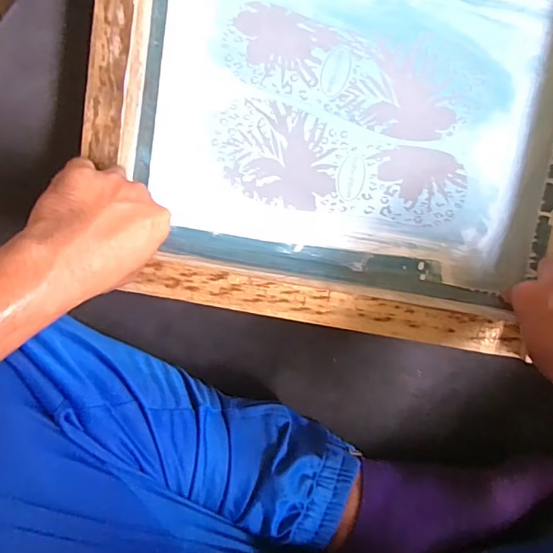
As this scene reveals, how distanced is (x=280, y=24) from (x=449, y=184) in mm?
218

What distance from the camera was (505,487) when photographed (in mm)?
451

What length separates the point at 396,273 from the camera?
1.538 ft

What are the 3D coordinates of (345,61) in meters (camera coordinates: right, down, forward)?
(0.064, -0.201, 0.427)

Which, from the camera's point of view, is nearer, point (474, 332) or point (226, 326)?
point (474, 332)

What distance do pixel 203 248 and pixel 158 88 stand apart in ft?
0.524

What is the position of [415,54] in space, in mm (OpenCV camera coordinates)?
(127, -204, 416)

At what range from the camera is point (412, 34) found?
0.411 meters

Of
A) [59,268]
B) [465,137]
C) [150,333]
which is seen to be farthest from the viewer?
[150,333]

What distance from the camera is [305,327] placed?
1.678ft

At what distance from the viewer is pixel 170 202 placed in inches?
18.71

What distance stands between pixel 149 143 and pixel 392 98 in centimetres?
23.7

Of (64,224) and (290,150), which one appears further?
(290,150)

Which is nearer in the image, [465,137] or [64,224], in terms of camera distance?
[64,224]

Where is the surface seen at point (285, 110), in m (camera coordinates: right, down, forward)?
(0.009, -0.158, 0.444)

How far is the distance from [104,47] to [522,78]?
1.235ft

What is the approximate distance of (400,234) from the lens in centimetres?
45.9

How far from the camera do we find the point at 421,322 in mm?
442

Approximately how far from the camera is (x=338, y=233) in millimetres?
466

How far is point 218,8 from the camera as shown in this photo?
42.5 cm

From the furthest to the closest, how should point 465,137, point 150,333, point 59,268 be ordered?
point 150,333 → point 465,137 → point 59,268

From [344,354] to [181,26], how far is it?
0.361 meters

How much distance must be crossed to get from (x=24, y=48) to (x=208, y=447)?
0.405 metres
